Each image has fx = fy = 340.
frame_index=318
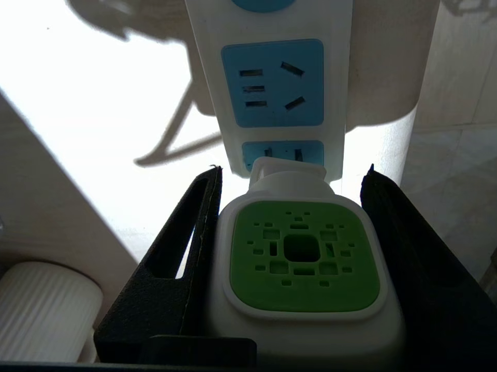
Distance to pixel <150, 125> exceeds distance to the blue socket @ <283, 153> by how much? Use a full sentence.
With the blue socket @ <283, 153> set to zero depth, pixel <150, 125> sits at 3.4 cm.

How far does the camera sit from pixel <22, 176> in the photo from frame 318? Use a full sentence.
Relative to the camera, pixel <22, 176> in the photo from frame 318 sits at a depth of 22.4 cm.

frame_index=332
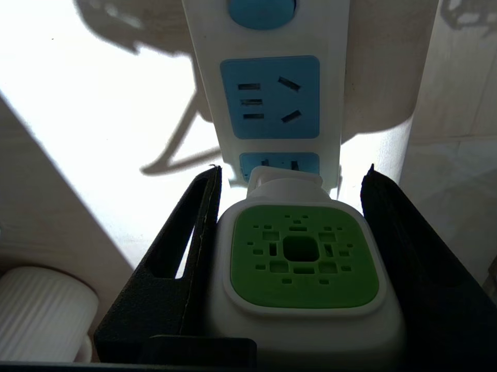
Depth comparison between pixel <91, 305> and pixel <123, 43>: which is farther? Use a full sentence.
Seen from the camera, of pixel <91, 305> and pixel <123, 43> the further one is pixel <91, 305>.

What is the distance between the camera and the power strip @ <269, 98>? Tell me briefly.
The scene depth at the power strip @ <269, 98> is 12.2 cm.

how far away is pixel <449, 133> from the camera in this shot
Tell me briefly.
Looking through the camera, pixel <449, 133> is about 99.7 cm away.

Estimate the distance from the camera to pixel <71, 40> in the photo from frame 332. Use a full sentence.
The distance between the lens and pixel <71, 40> in the photo from frame 332 is 14.6 cm.

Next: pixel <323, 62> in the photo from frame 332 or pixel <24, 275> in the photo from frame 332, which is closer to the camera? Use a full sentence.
Between pixel <323, 62> in the photo from frame 332 and pixel <24, 275> in the photo from frame 332, the one more in the foreground is pixel <323, 62> in the photo from frame 332.

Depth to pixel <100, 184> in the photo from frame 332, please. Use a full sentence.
Pixel <100, 184> in the photo from frame 332 lies at roughly 21.4 cm from the camera.

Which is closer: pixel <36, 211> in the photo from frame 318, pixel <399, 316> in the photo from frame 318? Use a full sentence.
Comparing pixel <36, 211> in the photo from frame 318 with pixel <399, 316> in the photo from frame 318, the nearer to the camera is pixel <399, 316> in the photo from frame 318.

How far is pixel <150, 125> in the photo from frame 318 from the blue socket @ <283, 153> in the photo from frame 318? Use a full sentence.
distance from pixel <150, 125> in the photo from frame 318 to the blue socket @ <283, 153> in the photo from frame 318 is roughly 7.5 cm

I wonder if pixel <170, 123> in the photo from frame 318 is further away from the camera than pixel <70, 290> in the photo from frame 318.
no

